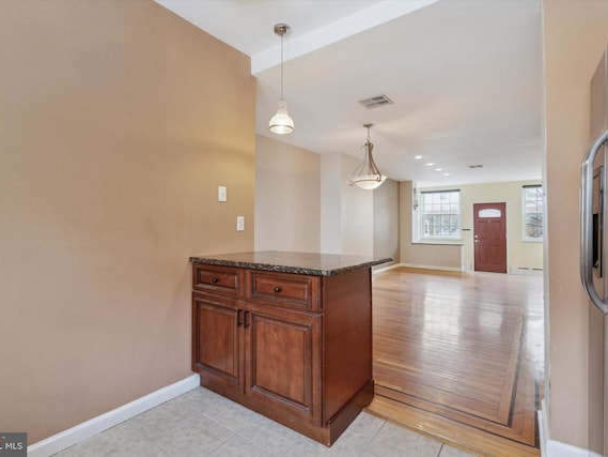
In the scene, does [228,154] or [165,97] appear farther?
[228,154]

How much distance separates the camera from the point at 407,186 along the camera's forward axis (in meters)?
9.15

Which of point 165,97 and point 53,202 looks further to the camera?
point 165,97

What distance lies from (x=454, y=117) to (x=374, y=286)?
135 inches

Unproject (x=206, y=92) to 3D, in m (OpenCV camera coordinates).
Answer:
(-0.72, -1.00, 2.26)

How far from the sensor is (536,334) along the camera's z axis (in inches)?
133

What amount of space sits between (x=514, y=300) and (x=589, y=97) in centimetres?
454

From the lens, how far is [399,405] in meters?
1.96

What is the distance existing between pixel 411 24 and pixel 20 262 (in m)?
2.61

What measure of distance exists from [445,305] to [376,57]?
145 inches

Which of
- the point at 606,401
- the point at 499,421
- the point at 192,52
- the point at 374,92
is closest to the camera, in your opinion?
the point at 606,401

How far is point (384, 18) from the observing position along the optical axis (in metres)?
2.03

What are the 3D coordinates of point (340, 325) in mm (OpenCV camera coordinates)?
(194, 524, 1663)

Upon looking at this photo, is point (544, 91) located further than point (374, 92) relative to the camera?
No

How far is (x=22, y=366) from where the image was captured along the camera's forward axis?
1.42 meters

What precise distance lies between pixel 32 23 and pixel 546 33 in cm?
246

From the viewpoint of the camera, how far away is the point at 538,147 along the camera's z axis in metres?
5.22

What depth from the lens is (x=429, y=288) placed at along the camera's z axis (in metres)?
5.96

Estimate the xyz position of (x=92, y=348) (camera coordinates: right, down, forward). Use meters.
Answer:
(-1.16, 0.65, 1.65)

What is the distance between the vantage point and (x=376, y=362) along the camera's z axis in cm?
262

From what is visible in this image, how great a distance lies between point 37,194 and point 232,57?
1.74m

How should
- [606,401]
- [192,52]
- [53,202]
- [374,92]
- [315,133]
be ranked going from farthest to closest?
[315,133]
[374,92]
[192,52]
[53,202]
[606,401]

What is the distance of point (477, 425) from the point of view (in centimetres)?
176
